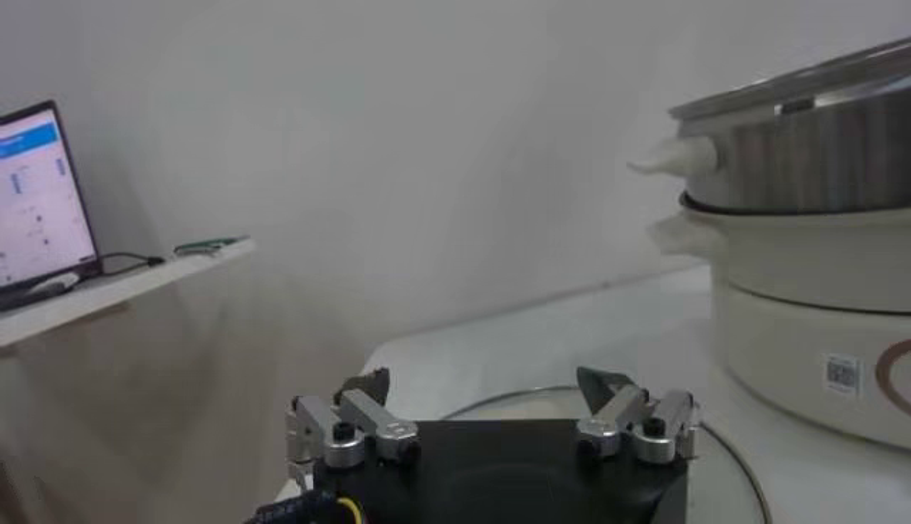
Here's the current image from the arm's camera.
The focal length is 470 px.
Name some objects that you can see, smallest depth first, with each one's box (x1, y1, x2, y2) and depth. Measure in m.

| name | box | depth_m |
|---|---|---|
| white electric steamer pot | [631, 38, 911, 449] | 0.257 |
| white wall shelf | [0, 239, 256, 347] | 0.404 |
| laptop | [0, 101, 101, 310] | 0.656 |

